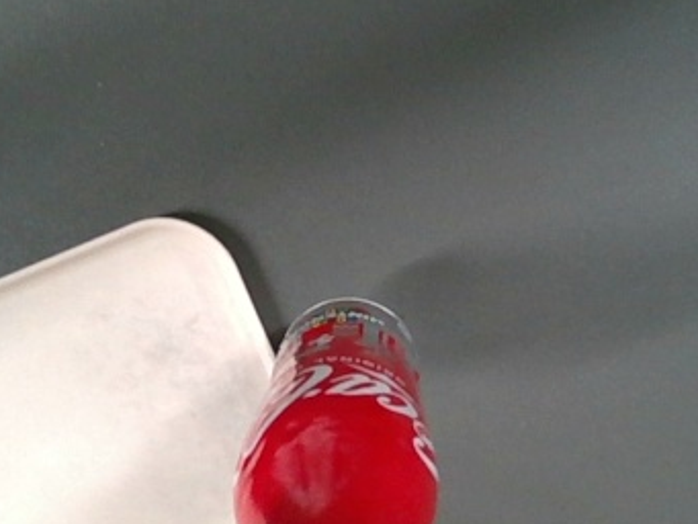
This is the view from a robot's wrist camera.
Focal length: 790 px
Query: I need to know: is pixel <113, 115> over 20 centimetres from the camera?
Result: Yes
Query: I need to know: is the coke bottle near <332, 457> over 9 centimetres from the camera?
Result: Yes
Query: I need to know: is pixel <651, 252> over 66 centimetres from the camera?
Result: No
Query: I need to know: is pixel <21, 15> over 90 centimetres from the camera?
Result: No
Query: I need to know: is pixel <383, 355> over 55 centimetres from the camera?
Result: No
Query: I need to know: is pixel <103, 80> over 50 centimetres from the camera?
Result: No
